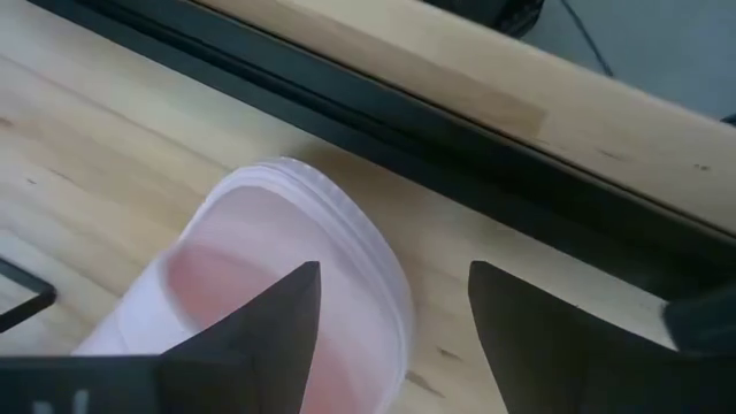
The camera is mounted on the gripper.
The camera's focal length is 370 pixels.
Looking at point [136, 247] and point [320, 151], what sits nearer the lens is point [320, 151].
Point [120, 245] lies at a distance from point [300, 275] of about 0.13 meters.
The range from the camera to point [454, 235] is 0.13 meters.
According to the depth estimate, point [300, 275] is 0.09 meters from the camera.
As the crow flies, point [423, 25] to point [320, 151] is 0.05 meters.
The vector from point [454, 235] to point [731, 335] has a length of 0.07 meters.
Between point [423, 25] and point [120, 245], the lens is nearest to point [423, 25].
